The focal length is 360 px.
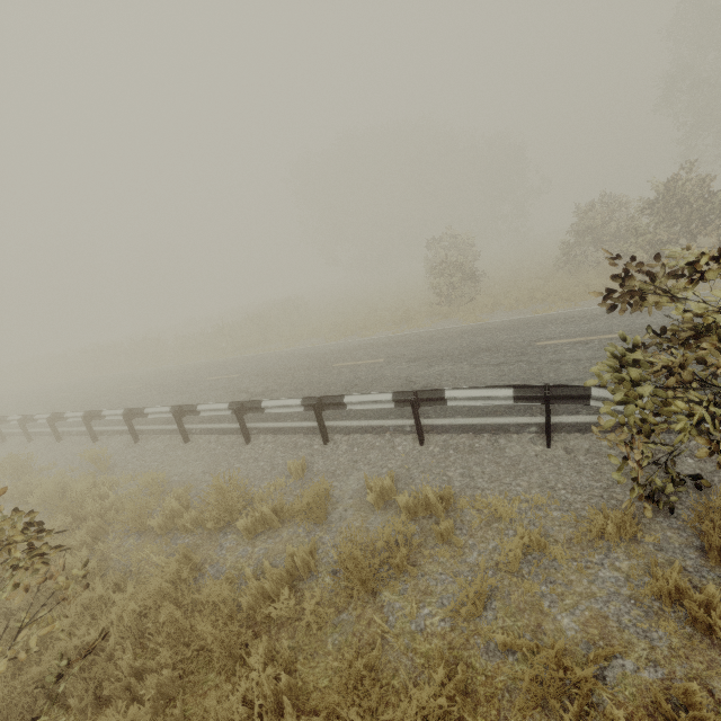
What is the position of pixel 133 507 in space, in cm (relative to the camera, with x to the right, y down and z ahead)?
(-353, 229, 561)

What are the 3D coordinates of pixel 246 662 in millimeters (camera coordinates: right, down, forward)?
(-1110, 2937, 3500)

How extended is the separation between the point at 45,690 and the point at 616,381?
639 cm

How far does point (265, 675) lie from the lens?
2.91 metres

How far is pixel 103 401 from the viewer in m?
14.8

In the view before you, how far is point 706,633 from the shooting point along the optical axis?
2701 millimetres

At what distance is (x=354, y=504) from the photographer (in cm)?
513

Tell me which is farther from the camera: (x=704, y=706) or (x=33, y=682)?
(x=33, y=682)

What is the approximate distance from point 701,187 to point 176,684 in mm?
17647

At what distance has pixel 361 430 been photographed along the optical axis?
7078 mm

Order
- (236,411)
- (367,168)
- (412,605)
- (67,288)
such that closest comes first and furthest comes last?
(412,605) < (236,411) < (367,168) < (67,288)

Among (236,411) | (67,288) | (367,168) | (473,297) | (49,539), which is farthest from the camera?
(67,288)

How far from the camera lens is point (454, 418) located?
648 cm

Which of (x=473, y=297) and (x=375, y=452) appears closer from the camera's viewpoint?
(x=375, y=452)

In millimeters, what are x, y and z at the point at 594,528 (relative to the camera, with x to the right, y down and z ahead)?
(2381, 1715, 3672)

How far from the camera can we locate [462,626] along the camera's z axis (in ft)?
10.5

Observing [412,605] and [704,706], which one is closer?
[704,706]
